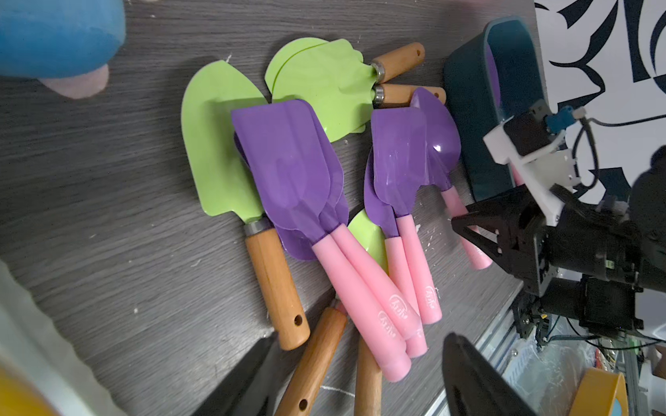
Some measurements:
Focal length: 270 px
est. distance the spot at pixel (x=281, y=69) to the spot at pixel (x=405, y=67) (mm) = 133
farther item, the spot at pixel (x=433, y=93) vs the spot at pixel (x=575, y=315) = spot at pixel (x=575, y=315)
sensor-to-spot at pixel (x=205, y=38) distance (mm) = 190
farther of the spot at pixel (x=387, y=324) and the spot at pixel (x=405, y=67) = spot at pixel (x=405, y=67)
closer one (the spot at pixel (x=333, y=411), the spot at pixel (x=281, y=69)) = spot at pixel (x=281, y=69)
spatial distance the spot at pixel (x=205, y=38) to the spot at pixel (x=433, y=93) (mm) = 214
Distance (the spot at pixel (x=387, y=324), the spot at pixel (x=333, y=411)) (mm) = 106
